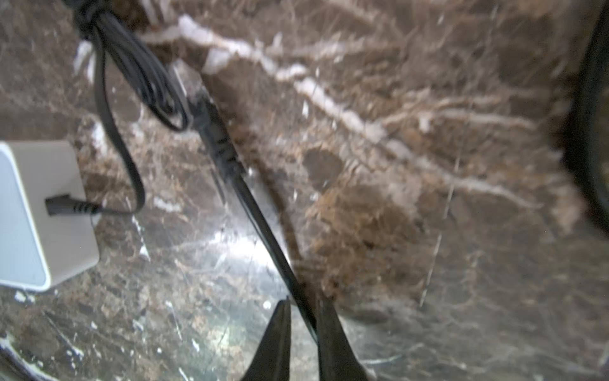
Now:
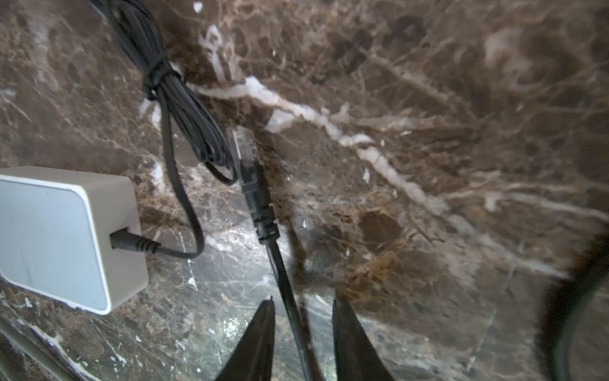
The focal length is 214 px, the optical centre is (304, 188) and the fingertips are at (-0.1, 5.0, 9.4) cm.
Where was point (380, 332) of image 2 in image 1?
[334, 278]
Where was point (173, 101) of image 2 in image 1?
[108, 37]
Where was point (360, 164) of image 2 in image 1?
[298, 98]
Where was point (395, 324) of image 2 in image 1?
[348, 267]
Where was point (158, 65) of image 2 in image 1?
[90, 1]
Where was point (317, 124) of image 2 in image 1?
[253, 60]
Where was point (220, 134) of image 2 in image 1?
[161, 69]
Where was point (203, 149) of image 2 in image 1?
[144, 88]
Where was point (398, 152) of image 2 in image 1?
[333, 80]
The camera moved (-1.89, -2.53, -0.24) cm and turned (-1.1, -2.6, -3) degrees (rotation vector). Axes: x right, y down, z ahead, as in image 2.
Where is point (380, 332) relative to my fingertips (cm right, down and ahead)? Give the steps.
In image 1: (334, 278)
Lens distortion: small
Corrected for the turn = (334, 278) rotated by (1.1, 2.6, 3) degrees = (339, 275)
Disparity in y = 275 - 332 = -57 px
Pixels from centre = 275 - 188 = 87 px
Depth = (focal length × move down - pixels from centre × move ahead) / disparity = (214 × (-2.53) - 87 × (-0.24)) / (-57) = (-541.42 - (-20.88)) / (-57) = -520.54 / (-57) = 9.1 cm
Right of the camera ≈ 3.3 cm
Down from the camera ≈ 5.8 cm
From the fingertips = (right, down, depth) - fingertips = (3.3, 5.8, 9.1) - (-0.1, 5.0, 9.4) = (3.4, 0.8, -0.3) cm
If I closed now, would that point be between the fingertips? maybe
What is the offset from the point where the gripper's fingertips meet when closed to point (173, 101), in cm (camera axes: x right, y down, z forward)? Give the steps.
In image 1: (108, 37)
Lens distortion: small
Corrected for the turn = (108, 37) rotated by (1.1, 2.6, 3) degrees = (131, 27)
Disparity in y = 27 - 101 = -74 px
Pixels from centre = 27 - 188 = -161 px
Depth = (focal length × move down - pixels from centre × move ahead) / disparity = (214 × (-2.53) - (-161) × (-0.24)) / (-74) = (-541.42 - 38.64) / (-74) = -580.06 / (-74) = 7.8 cm
Right of the camera ≈ -4.8 cm
Down from the camera ≈ -3.0 cm
From the fingertips = (right, down, depth) - fingertips = (-4.8, -3.0, 7.8) - (-0.1, 5.0, 9.4) = (-4.7, -8.0, -1.6) cm
If I closed now, would that point be between the fingertips? no
